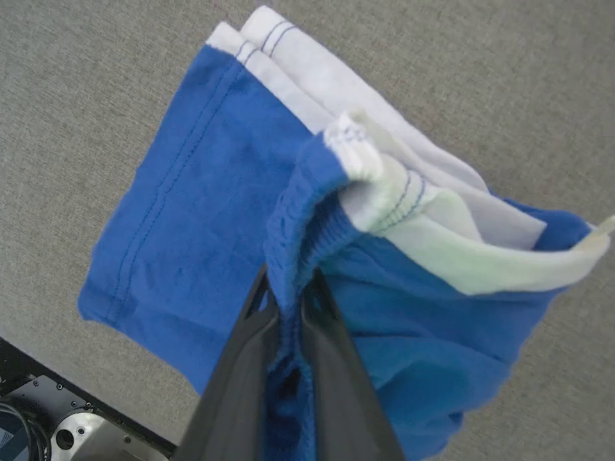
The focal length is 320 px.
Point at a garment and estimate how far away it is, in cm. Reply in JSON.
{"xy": [267, 154], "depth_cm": 14.4}
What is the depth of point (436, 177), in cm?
13.6
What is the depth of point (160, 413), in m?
0.189
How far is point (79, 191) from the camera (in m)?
0.164
